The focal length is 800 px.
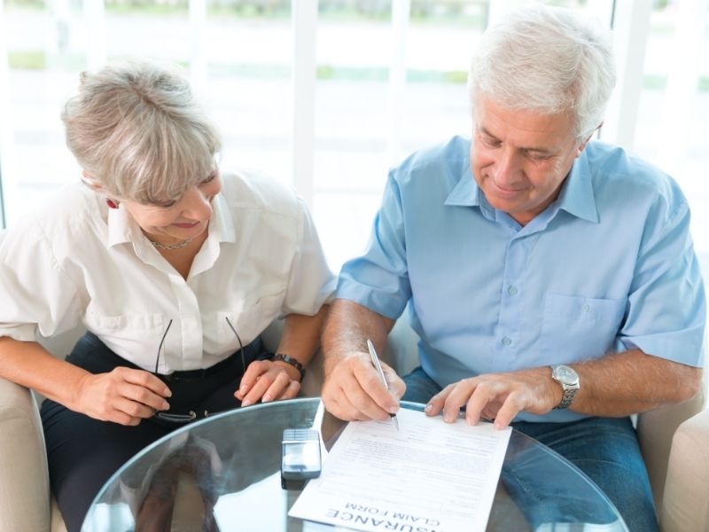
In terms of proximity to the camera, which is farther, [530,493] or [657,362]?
[657,362]

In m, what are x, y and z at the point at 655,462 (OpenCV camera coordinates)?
(0.65, 0.42, 1.71)

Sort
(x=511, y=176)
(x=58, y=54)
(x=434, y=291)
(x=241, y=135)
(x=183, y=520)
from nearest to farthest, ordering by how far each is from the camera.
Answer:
(x=183, y=520) → (x=511, y=176) → (x=434, y=291) → (x=58, y=54) → (x=241, y=135)

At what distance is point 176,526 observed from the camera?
121 centimetres

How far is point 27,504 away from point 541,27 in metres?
1.27

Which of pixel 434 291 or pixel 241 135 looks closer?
pixel 434 291

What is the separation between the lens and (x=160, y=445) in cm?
141

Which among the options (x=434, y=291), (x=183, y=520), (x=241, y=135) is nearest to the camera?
(x=183, y=520)

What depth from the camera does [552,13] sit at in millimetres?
1453

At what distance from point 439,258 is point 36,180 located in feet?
5.48

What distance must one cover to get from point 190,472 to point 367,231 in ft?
5.60

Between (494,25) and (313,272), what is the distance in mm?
665

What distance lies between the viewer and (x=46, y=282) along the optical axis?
159 cm

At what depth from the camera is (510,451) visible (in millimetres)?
1354

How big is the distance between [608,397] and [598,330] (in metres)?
0.16

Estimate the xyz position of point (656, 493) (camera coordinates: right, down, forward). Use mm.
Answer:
(653, 492, 1722)

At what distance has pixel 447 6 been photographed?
8.66 feet

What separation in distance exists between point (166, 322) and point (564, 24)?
99cm

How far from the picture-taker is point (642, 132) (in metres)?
3.74

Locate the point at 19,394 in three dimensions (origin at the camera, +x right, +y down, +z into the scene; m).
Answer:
(-0.64, 0.24, 1.52)

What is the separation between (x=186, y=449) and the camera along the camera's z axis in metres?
1.40

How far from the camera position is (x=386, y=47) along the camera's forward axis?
2.73 meters

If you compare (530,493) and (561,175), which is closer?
(530,493)
